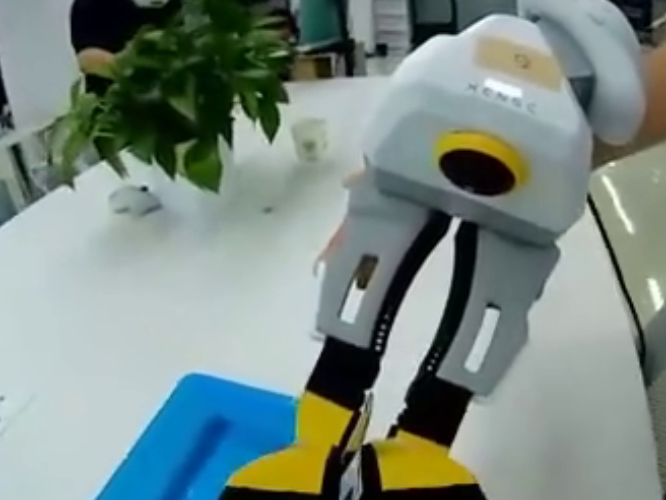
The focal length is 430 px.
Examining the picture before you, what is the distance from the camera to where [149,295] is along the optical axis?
1.633 feet

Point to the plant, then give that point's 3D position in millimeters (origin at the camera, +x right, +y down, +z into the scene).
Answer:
(179, 86), at (-195, -206, 490)

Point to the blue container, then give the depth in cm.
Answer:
(179,462), 28.1 cm

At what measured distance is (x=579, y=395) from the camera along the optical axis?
11.61 inches

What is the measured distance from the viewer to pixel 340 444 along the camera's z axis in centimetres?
14.2

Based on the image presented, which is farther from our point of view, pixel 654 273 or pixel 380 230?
pixel 654 273

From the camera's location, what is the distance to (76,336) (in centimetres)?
44.0

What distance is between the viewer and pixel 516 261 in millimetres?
149

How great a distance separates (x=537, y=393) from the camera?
30.7 centimetres

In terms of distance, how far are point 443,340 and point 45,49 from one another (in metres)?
3.697

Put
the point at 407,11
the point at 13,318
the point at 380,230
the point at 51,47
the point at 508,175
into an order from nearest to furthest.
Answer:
the point at 508,175 < the point at 380,230 < the point at 13,318 < the point at 51,47 < the point at 407,11

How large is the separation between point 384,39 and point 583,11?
655.3cm

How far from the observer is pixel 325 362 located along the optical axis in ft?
0.499

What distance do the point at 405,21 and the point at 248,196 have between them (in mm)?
5995

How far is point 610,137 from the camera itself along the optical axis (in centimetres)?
11.4

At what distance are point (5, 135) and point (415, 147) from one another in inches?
136.34

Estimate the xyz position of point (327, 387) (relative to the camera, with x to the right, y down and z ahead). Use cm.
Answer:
(-0.2, 4.9, 14.9)

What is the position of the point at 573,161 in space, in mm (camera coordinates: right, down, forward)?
(63, -23, 98)

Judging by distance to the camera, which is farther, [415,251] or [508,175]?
[415,251]
